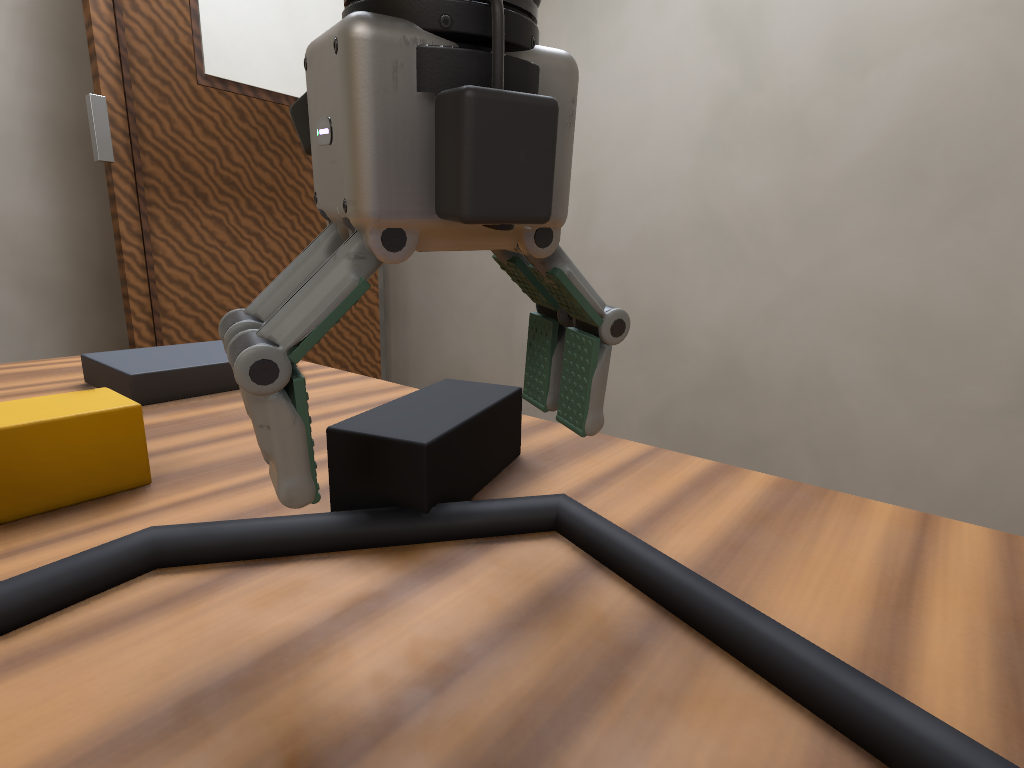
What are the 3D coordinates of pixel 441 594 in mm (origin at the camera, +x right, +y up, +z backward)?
(-29, -87, -227)

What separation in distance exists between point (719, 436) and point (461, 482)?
5.828 feet

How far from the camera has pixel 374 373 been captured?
8.514 ft

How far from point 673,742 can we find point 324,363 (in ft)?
7.824

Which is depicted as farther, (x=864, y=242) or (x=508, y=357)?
(x=508, y=357)

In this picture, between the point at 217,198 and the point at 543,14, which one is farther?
the point at 543,14

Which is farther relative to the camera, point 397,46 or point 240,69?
point 240,69

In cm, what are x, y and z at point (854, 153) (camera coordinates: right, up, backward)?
(96.0, 64.6, -153.2)

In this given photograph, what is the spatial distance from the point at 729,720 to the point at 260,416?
173 millimetres

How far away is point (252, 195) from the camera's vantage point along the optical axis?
2024 millimetres

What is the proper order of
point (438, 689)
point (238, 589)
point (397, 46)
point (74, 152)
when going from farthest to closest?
point (74, 152)
point (238, 589)
point (438, 689)
point (397, 46)

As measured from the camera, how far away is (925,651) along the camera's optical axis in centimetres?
20.0

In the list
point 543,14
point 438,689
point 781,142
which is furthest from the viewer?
point 543,14

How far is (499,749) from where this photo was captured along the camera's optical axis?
0.156 m

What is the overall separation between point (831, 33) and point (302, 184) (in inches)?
72.67

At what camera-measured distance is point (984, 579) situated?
9.72 inches

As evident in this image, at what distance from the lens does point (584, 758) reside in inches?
6.06

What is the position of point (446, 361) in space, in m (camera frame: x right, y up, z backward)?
(-0.323, 0.111, -2.693)

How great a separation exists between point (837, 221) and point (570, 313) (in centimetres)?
169.0

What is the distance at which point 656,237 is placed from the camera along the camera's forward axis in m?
1.927

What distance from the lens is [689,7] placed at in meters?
1.737

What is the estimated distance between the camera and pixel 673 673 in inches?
7.34

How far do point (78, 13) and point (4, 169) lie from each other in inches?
22.35
